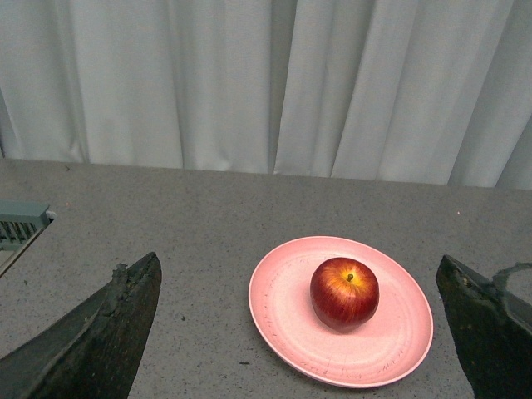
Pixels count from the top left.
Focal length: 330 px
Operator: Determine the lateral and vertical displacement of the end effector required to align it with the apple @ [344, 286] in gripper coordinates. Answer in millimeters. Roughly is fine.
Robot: 78 mm to the right, 197 mm down
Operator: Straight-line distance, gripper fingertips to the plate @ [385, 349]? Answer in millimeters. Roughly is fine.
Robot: 344 mm
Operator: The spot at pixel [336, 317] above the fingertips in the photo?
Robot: no
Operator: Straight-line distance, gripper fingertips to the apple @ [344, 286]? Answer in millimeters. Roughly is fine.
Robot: 288 mm
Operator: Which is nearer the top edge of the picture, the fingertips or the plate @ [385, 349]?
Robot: the fingertips
